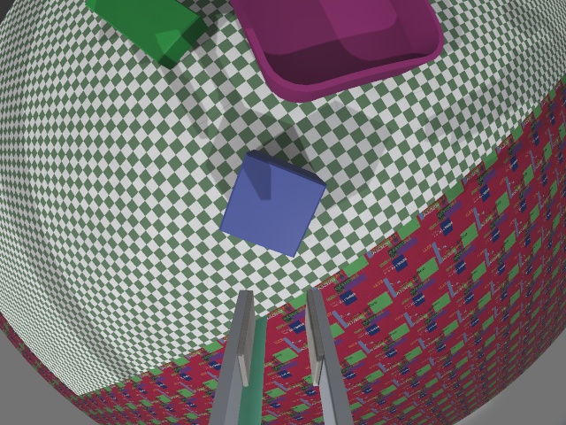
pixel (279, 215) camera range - 0.146 m
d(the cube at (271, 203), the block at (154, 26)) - 0.159 m
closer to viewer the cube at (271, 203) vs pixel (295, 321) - the cube at (271, 203)
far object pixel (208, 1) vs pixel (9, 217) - pixel (9, 217)
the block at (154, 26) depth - 0.129 m
